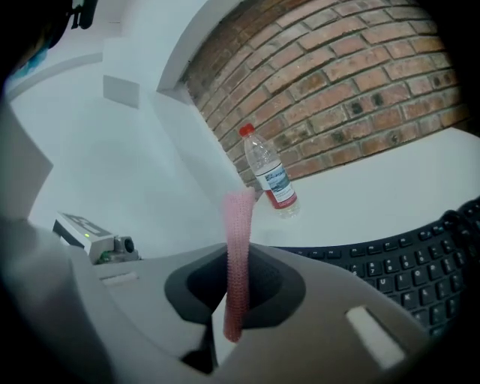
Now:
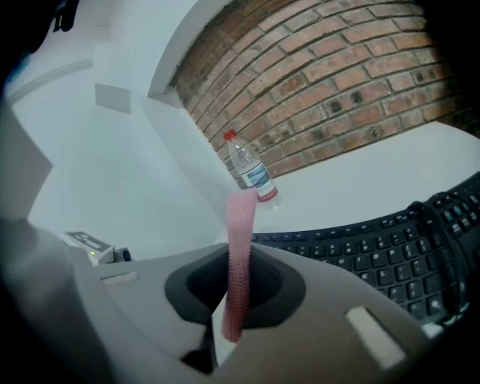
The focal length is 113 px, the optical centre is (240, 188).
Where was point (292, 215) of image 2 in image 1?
[314, 225]
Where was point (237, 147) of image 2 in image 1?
[254, 144]
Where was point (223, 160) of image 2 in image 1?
[232, 160]
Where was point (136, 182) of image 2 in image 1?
[139, 179]
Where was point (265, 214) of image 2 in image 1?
[282, 222]
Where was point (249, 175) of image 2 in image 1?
[267, 177]
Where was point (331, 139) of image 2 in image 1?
[351, 143]
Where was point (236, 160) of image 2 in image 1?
[252, 159]
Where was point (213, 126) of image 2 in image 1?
[224, 124]
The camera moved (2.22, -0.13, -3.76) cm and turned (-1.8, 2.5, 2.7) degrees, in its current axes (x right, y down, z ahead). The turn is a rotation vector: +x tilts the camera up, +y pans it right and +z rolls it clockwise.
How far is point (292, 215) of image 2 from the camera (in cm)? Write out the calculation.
In image 1: (314, 225)
Lens distortion: too large to triangulate
Depth: about 23.5 cm
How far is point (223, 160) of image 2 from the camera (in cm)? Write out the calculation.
In image 1: (232, 160)
Lens distortion: small
Corrected for the turn = (232, 160) rotated by (1.8, -2.5, -2.7) degrees = (226, 157)
Parallax in x = 226 - 223 = 3 px, too small to triangulate
Depth: about 55.9 cm
